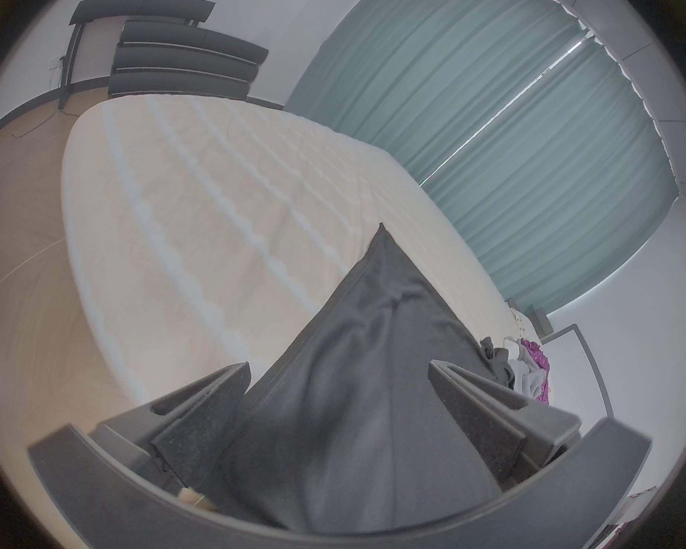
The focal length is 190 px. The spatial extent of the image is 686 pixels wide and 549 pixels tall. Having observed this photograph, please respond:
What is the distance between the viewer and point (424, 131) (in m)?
1.245

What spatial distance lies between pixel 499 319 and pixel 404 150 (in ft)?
4.618

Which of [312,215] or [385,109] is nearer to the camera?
[312,215]

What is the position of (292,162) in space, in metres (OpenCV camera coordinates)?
(-0.088, -0.198, 0.308)

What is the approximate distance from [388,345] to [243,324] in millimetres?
149

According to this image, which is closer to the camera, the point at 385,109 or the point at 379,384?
the point at 379,384

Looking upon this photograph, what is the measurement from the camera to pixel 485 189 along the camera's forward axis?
1218 mm

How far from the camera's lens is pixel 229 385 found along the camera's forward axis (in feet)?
0.232

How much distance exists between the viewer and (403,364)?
20.7 cm

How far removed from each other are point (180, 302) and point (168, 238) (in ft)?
0.189

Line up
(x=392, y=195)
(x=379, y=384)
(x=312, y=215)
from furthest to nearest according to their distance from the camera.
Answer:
(x=392, y=195) > (x=312, y=215) > (x=379, y=384)

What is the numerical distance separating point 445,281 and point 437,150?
1.365 metres

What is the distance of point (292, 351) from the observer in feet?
0.483

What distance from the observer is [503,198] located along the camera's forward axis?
3.839 feet

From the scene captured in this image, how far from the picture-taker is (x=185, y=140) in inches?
6.93

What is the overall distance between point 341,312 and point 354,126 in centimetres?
187.9

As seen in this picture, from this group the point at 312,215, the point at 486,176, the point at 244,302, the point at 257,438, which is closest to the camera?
the point at 257,438

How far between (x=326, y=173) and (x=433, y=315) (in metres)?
0.332

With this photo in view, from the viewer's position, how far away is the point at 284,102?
160.3 cm

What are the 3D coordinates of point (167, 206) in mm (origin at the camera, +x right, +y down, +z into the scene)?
(-159, -61, 133)

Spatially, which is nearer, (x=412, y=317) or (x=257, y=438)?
(x=257, y=438)

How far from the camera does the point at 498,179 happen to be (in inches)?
44.44

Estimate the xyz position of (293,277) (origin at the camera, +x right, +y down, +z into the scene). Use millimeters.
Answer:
(-49, 3, 187)
